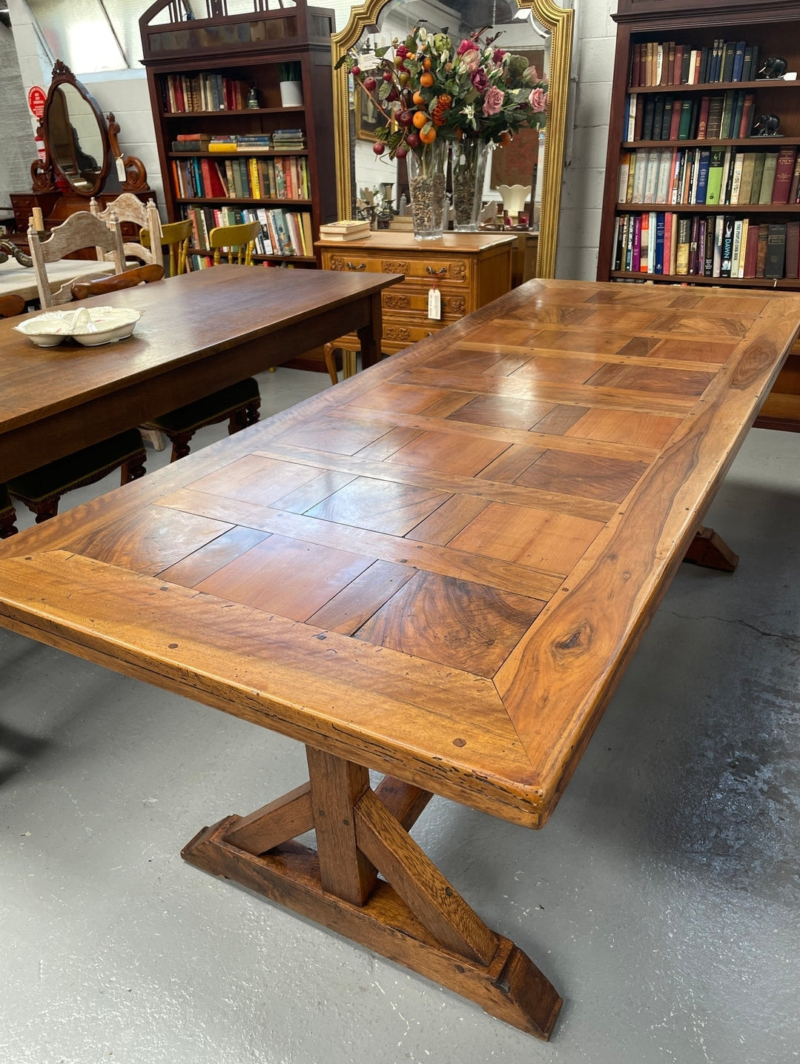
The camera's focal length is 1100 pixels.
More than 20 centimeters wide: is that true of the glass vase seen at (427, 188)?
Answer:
no
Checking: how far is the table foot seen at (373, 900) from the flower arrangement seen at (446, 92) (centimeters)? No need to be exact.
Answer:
295
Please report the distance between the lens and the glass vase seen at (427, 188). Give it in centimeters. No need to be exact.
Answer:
425
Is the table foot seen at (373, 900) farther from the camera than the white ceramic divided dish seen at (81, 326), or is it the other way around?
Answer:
white ceramic divided dish
